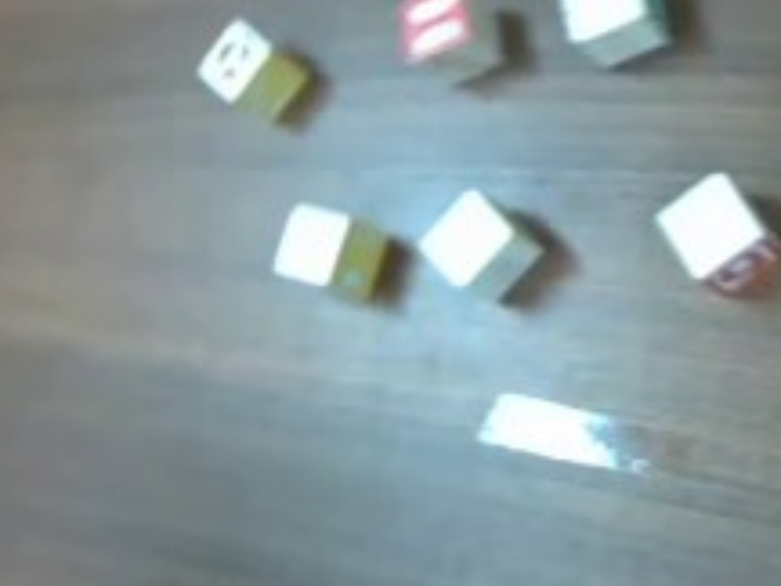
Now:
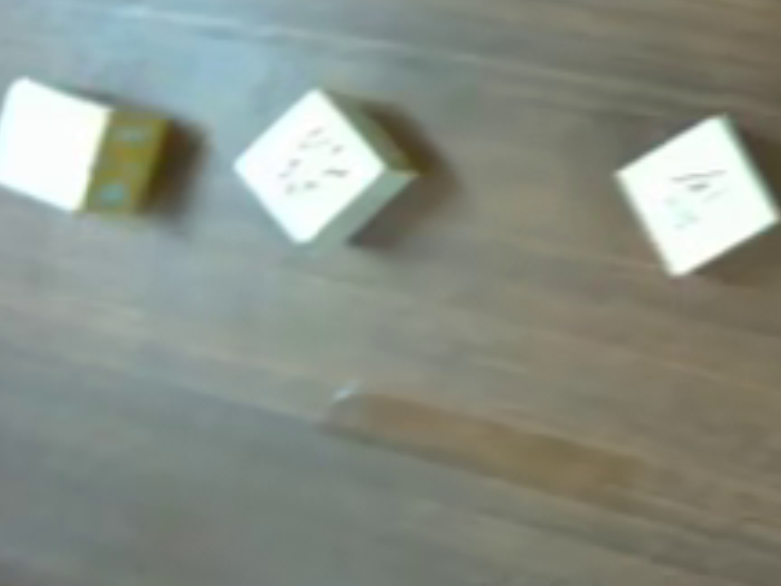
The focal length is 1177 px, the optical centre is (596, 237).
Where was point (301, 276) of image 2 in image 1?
[470, 330]
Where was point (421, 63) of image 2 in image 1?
[548, 180]
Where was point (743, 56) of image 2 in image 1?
[756, 147]
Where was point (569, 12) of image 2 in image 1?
[640, 137]
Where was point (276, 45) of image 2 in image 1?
[458, 181]
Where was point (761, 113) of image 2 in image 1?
[771, 185]
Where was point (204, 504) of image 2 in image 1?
[400, 494]
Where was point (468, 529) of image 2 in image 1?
[576, 498]
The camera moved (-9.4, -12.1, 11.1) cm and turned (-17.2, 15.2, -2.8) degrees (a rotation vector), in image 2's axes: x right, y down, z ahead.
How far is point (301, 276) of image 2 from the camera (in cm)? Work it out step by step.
Same point in image 1: (470, 330)
Lens distortion: small
With the camera's turn undone = (470, 330) rotated by (17.2, -15.2, 2.8) degrees = (132, -51)
Parallax in y = -51 - 276 = -327 px
Pixels from centre = -51 - 237 = -288 px
Depth = (focal length * move down - pixels from centre * move ahead) / parallax = (1177 * (-12.1) - (-288) * 11.1) / (-327) = (-14241.7 - (-3196.8)) / (-327) = -11044.9 / (-327) = 33.8 cm
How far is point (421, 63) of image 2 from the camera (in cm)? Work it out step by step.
Same point in image 1: (548, 180)
Lens distortion: small
With the camera's turn undone = (548, 180) rotated by (17.2, -15.2, 2.8) degrees = (220, -216)
Parallax in y = -216 - 63 = -279 px
Pixels from centre = -216 - 237 = -453 px
Depth = (focal length * move down - pixels from centre * move ahead) / parallax = (1177 * (-12.1) - (-453) * 11.1) / (-279) = (-14241.7 - (-5028.3)) / (-279) = -9213.4 / (-279) = 33.0 cm
